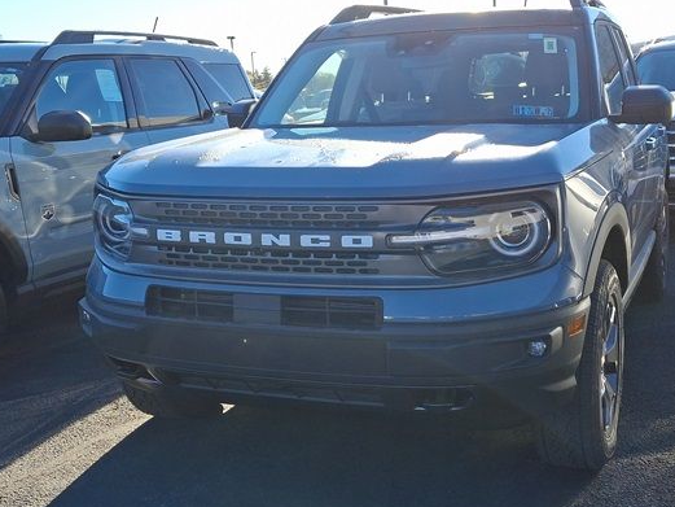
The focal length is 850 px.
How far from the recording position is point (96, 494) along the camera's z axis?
136 inches

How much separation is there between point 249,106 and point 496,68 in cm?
141

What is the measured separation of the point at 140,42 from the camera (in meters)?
6.52

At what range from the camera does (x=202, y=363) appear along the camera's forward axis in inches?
120

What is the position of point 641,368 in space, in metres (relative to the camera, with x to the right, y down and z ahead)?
(1.66, 0.63, 4.63)

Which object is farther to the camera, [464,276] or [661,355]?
[661,355]

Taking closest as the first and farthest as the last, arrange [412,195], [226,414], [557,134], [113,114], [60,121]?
1. [412,195]
2. [557,134]
3. [226,414]
4. [60,121]
5. [113,114]

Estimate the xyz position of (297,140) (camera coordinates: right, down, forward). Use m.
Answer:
(-0.17, -0.49, 3.71)

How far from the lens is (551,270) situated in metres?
2.83

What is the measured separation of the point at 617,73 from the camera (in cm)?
473

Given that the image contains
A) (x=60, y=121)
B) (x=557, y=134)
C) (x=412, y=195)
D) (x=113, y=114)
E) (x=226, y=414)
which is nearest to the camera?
(x=412, y=195)

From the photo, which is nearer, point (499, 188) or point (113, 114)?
point (499, 188)

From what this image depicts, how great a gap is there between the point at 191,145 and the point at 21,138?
194cm

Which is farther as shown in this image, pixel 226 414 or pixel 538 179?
pixel 226 414

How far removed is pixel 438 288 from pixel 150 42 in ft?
15.0

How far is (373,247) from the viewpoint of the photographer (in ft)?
9.39

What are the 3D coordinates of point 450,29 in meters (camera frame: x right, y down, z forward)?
(0.58, -1.16, 4.38)

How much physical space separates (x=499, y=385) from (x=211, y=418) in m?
1.81

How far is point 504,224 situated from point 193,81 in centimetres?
458

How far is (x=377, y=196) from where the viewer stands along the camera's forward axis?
9.31 ft

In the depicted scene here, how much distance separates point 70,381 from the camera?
15.8 feet

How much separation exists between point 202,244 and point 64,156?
8.84 ft

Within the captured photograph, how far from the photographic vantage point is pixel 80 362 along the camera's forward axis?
516 centimetres
